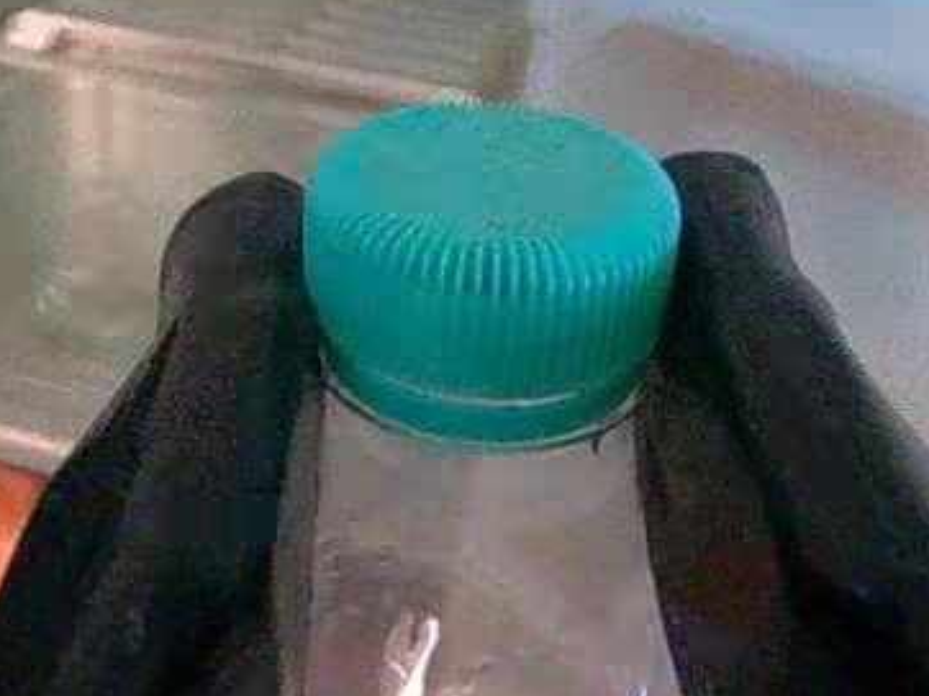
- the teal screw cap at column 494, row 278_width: 0.027 m
